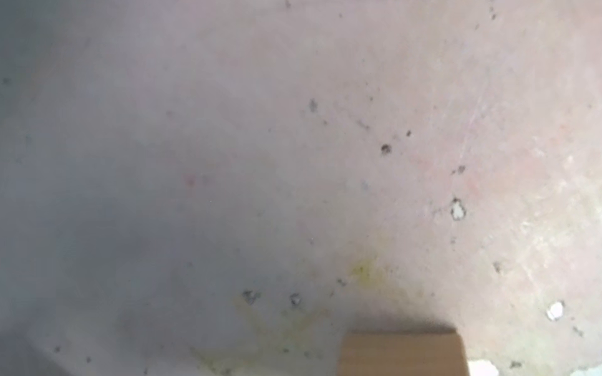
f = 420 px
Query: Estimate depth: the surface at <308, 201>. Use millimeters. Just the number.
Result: 90
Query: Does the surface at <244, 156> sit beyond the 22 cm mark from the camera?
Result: no
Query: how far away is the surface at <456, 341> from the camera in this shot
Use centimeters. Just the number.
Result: 9.2
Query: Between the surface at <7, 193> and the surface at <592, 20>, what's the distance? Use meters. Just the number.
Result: 0.121
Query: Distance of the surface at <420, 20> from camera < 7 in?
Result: yes
